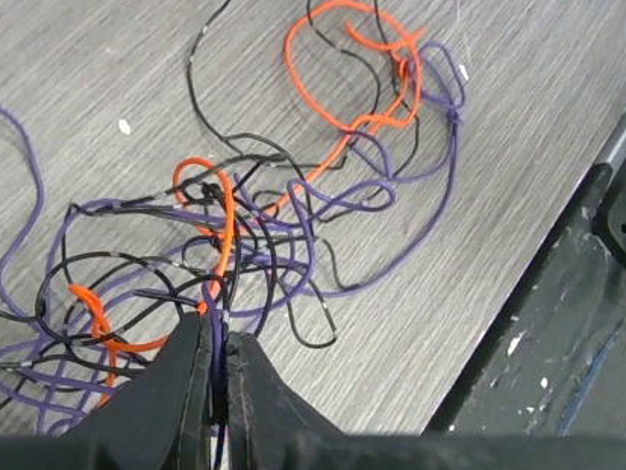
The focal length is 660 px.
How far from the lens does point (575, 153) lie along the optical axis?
0.39 metres

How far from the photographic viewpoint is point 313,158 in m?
0.29

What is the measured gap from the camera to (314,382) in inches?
11.01

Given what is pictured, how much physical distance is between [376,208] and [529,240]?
10.1cm

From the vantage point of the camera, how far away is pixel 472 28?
361 mm

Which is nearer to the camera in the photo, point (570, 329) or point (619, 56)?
point (570, 329)

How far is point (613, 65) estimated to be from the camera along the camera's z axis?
0.42 metres

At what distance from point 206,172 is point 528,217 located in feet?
0.61

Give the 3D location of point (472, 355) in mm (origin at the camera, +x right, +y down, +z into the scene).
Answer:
(77, 59, 331)

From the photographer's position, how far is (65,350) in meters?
0.23

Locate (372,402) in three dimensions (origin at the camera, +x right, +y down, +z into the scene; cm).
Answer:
(2.6, 7.5, 29.5)

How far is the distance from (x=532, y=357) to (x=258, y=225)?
6.73 inches

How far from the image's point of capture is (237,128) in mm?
276

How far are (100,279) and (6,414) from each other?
5.7 centimetres

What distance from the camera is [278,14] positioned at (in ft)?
0.97

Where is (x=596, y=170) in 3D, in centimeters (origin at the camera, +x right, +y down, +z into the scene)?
(16.3, -3.7, 40.4)

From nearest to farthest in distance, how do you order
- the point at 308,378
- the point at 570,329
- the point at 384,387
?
1. the point at 308,378
2. the point at 384,387
3. the point at 570,329

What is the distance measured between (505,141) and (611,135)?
92mm

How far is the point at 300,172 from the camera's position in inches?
11.41

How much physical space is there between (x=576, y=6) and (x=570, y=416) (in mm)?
236

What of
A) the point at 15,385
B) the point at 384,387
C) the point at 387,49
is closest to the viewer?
the point at 15,385

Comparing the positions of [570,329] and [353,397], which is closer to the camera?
[353,397]

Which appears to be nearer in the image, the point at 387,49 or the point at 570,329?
the point at 387,49
